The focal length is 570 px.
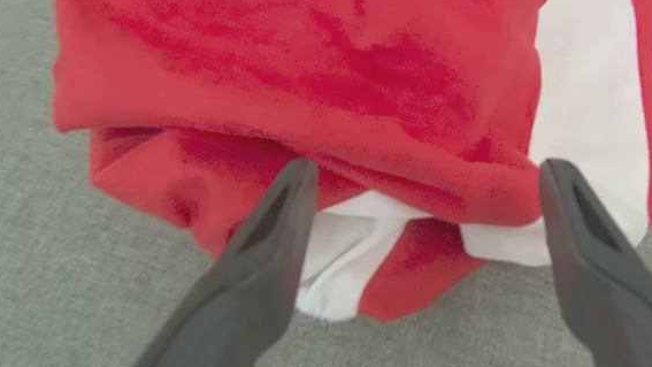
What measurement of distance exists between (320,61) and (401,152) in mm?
31

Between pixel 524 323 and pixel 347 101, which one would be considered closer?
pixel 347 101

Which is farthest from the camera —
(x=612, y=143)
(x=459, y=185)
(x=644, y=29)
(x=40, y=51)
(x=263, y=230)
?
(x=40, y=51)

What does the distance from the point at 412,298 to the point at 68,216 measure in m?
0.107

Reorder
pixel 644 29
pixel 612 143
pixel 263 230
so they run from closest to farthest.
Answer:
pixel 263 230 → pixel 612 143 → pixel 644 29

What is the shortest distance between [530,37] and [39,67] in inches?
6.45

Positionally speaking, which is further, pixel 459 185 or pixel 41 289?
pixel 41 289

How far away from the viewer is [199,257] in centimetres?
17.1

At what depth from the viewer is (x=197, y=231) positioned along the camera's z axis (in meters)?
0.140

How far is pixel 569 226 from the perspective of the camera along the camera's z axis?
0.260 ft

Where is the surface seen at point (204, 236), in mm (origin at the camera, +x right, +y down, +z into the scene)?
(-28, 12, 139)

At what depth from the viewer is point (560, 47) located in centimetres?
15.6

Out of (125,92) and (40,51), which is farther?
(40,51)

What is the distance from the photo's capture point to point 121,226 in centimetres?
17.8

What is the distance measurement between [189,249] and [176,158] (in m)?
0.048

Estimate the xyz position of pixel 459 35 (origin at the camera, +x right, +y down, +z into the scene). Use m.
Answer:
(0.031, -0.036, 0.128)

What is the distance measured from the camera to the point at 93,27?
5.45 inches

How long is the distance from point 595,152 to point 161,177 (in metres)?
0.108

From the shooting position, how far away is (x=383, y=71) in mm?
130

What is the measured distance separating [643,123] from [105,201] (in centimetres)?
16.0

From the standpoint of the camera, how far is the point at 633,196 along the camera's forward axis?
13.7cm

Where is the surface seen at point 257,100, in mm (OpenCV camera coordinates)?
(-15, -18, 125)

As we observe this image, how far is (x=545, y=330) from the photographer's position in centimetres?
15.0
